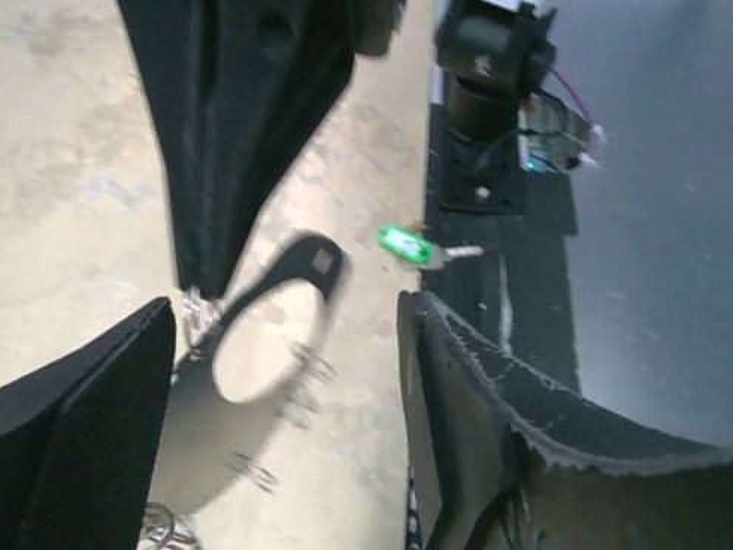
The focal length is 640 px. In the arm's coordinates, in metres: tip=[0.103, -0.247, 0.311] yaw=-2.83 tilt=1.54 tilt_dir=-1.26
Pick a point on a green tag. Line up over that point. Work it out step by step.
Green tag: pixel (400, 242)
Going straight down, the gripper lands: below the picture
Offset right in the picture ≈ 0.059 m
Offset up in the picture ≈ 0.230 m
Picture right, in the arm's axes = (cos(yaw), sin(yaw)) = (cos(-2.83), sin(-2.83)) = (-0.952, -0.307)
Picture up, in the arm's axes = (-sin(yaw), cos(yaw)) = (0.307, -0.952)
Move = offset right × picture right + offset up × picture up = 0.059 × (-0.952, -0.307) + 0.230 × (0.307, -0.952) = (0.014, -0.237) m
New position = tip + move = (0.103, -0.247) + (0.014, -0.237) = (0.117, -0.484) m
Length of the move = √(0.014² + (-0.237)²) = 0.237 m
Lined up before the move (within 0.02 m)? 0.237 ≥ 0.02, so no
